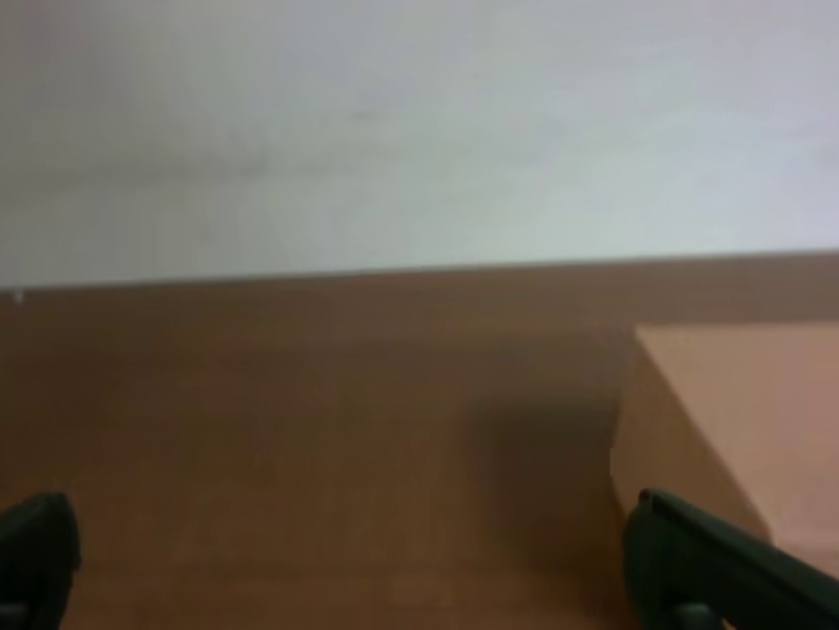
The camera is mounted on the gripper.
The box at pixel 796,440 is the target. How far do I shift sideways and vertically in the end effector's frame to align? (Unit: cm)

16.6 cm right, then 6.4 cm down

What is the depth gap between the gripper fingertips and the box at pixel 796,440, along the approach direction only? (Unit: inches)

about 4.0 in

